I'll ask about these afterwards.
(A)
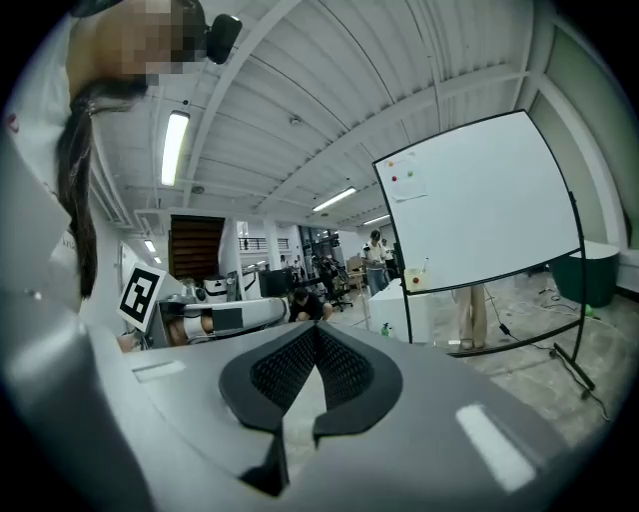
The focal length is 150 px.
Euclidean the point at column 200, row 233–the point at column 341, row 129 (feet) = 11.9
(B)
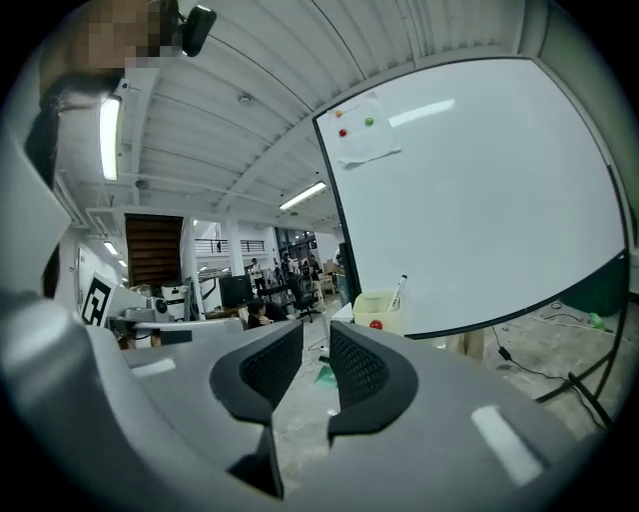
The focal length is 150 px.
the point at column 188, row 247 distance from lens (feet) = 8.0
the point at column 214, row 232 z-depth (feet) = 12.5
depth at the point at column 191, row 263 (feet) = 7.6
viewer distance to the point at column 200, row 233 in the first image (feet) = 10.0
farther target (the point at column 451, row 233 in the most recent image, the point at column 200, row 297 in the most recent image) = point at column 200, row 297 in the most recent image
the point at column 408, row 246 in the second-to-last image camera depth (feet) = 2.6
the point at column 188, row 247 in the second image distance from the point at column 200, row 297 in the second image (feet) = 3.4
